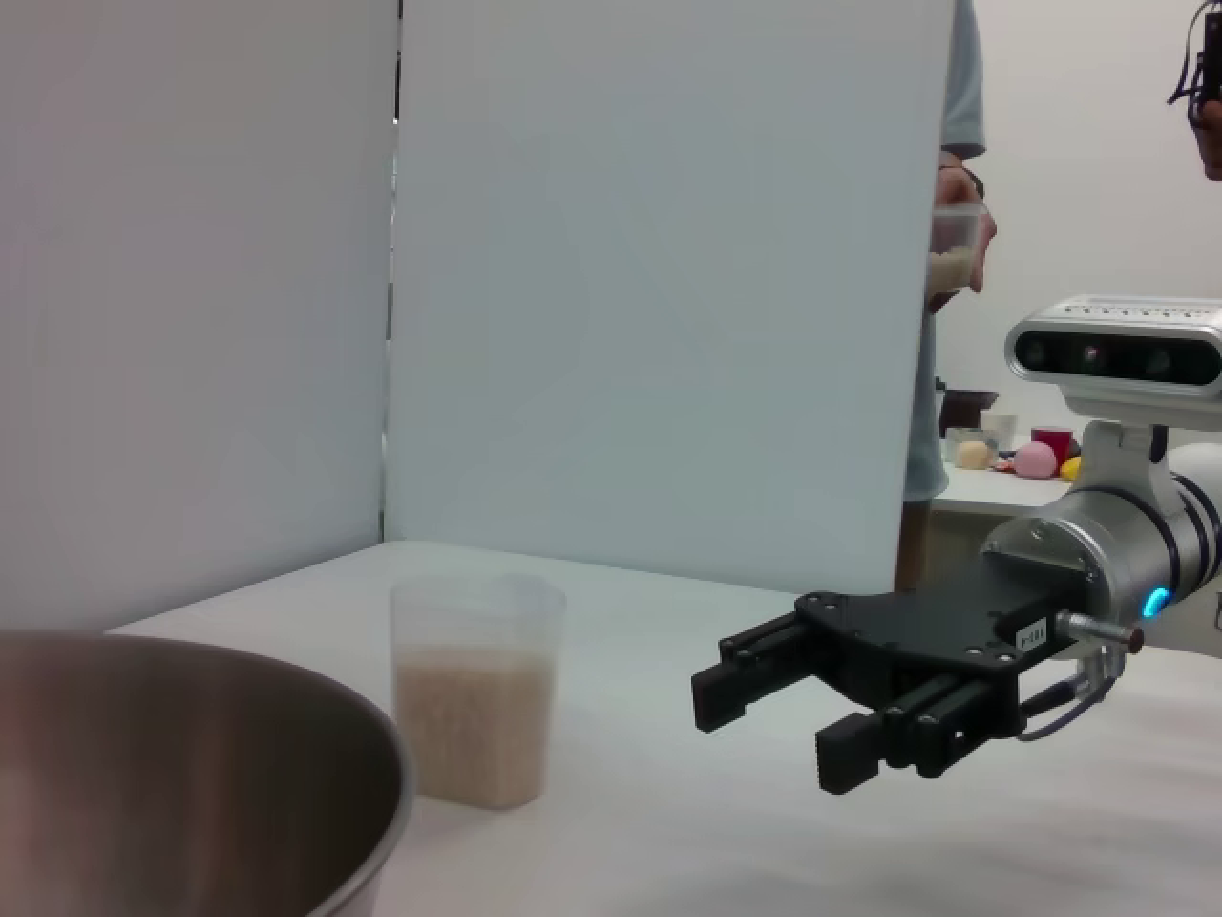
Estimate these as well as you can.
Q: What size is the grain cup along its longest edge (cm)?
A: ~8.7 centimeters.
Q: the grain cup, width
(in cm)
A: ~6.0 centimeters.
